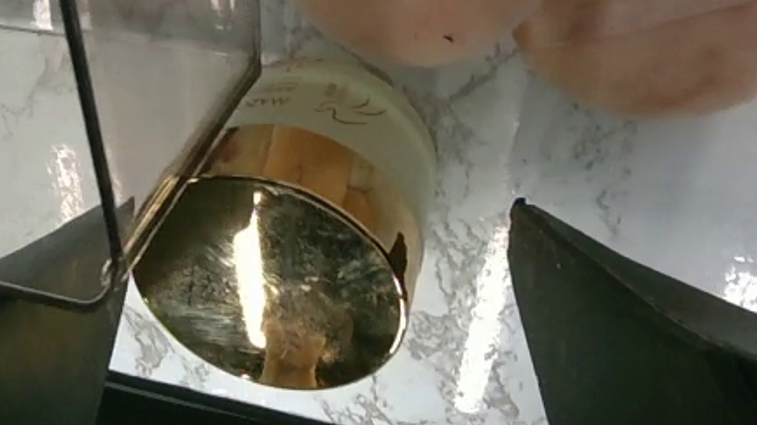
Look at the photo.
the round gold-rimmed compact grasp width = 1.7 inches
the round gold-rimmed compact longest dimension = 2.7 inches
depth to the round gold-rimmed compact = 4.9 inches
